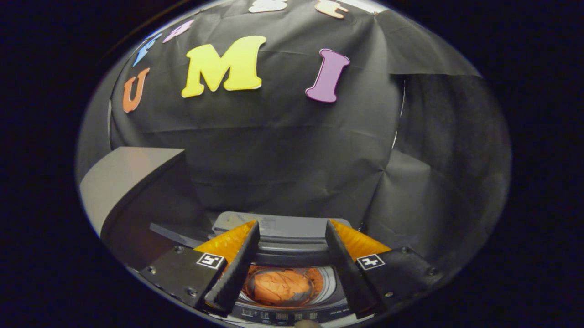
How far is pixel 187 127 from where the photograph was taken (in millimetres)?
515

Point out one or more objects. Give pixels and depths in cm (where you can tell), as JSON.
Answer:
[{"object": "washing machine", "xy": [292, 314]}, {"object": "orange garment", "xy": [281, 285]}, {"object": "grey lid", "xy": [273, 226], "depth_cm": 32.8}]

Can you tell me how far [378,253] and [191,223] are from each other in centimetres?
38.0

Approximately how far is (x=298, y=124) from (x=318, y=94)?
0.183 meters

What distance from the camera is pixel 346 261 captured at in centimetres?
6.9

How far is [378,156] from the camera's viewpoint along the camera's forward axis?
1.932ft

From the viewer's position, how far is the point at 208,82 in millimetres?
423

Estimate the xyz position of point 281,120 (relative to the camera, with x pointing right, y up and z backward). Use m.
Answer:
(-0.064, 0.224, -0.598)

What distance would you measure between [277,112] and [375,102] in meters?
0.433

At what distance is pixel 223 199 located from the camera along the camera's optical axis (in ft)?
2.571

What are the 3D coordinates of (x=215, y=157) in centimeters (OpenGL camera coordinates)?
(-38.8, 4.4, -63.1)

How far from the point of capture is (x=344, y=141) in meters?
0.664

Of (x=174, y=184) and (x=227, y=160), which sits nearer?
(x=174, y=184)

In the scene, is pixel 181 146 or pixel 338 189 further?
pixel 338 189

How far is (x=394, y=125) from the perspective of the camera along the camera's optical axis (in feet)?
1.704

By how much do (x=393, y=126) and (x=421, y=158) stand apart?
20.7 cm

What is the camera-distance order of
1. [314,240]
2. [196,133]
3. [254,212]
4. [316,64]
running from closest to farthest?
[314,240], [316,64], [196,133], [254,212]

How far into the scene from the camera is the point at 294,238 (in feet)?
0.988
